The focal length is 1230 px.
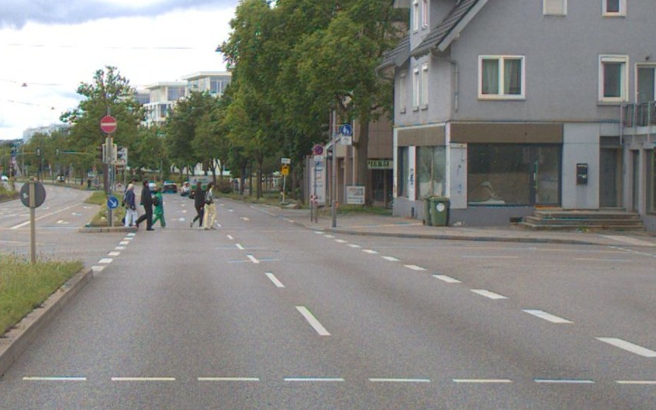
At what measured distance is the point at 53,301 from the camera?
14.1 metres

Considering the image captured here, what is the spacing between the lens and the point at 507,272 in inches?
940

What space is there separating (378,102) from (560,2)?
18.2 metres

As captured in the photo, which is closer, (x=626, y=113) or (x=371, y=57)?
(x=626, y=113)

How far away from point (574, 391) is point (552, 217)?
1336 inches

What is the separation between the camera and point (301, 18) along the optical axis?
6059cm

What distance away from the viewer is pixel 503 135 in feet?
146

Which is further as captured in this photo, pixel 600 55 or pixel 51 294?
pixel 600 55

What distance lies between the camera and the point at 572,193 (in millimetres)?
44944

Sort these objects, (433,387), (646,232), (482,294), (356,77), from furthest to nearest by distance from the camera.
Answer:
(356,77) > (646,232) > (482,294) > (433,387)

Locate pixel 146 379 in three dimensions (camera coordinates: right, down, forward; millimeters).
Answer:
(-1457, 1336, 9801)

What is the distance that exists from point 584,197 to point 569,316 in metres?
30.1

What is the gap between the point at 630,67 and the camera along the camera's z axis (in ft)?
148

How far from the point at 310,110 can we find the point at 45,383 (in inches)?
2361

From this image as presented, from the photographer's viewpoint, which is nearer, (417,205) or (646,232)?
(646,232)

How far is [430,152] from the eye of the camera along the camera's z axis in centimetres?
4843

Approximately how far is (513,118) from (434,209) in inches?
164

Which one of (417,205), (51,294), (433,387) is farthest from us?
(417,205)

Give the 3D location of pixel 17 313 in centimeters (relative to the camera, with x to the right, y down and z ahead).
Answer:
(-311, 104, 1208)

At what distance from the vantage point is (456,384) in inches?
392

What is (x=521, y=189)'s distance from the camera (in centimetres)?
4499

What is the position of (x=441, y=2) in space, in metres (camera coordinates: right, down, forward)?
(4.35, -7.44, 47.65)

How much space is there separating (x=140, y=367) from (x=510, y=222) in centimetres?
3518
